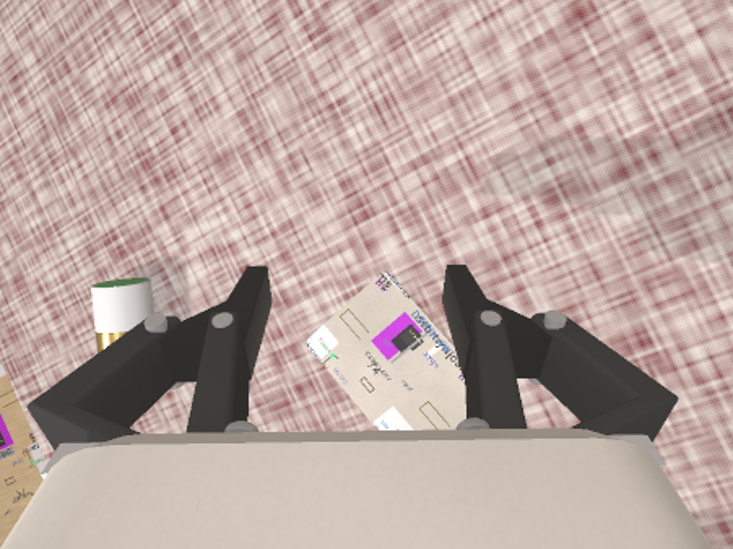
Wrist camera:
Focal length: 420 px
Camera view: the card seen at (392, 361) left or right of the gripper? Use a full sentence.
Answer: Horizontally, the card seen at (392, 361) is offset from the gripper to the right.
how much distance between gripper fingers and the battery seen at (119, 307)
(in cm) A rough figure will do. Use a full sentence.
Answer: The distance separating the battery seen at (119, 307) from the fingertips is 14 centimetres.
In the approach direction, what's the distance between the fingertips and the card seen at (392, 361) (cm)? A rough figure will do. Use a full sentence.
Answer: The forward offset of the card seen at (392, 361) from the gripper's fingertips along the gripper's axis is 3 centimetres.
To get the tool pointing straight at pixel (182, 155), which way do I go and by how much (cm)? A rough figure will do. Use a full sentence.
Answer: The gripper is lined up with pixel (182, 155) once it moves 9 centimetres left and 0 centimetres up.
